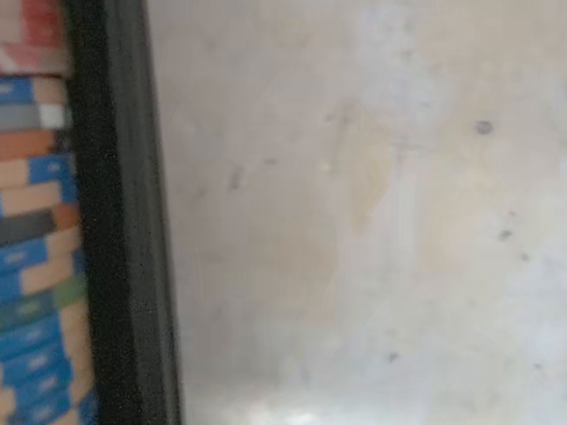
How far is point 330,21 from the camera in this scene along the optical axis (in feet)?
0.349

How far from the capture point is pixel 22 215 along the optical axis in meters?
0.068

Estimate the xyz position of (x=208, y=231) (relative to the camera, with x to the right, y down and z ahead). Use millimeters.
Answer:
(-14, 3, 109)

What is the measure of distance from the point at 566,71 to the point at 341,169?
4.4 cm

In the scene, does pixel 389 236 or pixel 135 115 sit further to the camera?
pixel 389 236

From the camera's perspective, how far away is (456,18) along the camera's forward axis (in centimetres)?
11.2

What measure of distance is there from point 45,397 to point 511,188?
8.9 cm

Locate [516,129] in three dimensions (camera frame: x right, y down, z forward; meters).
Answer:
(0.041, -0.015, 0.119)

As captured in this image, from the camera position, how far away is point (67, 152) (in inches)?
2.99

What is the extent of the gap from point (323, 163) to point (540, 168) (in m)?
0.040

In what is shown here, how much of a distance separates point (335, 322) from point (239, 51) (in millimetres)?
50

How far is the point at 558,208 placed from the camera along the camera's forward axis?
12.4 centimetres

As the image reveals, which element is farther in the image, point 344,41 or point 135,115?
point 344,41

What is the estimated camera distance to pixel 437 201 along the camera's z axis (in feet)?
0.388

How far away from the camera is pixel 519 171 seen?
0.121m

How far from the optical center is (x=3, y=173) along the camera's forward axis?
0.065m

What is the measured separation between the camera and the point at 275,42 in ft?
0.343

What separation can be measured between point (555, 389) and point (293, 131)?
0.069 metres

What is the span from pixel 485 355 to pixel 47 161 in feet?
0.300

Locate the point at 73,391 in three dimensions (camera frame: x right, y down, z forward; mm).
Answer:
(-28, 22, 76)
